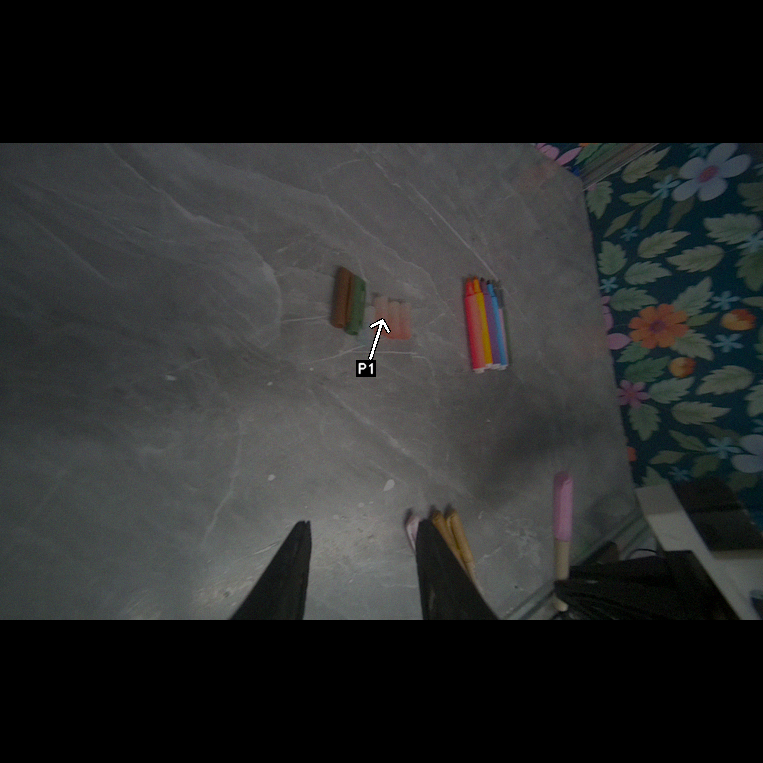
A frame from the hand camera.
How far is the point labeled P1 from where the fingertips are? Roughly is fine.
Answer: Around 22 centimetres
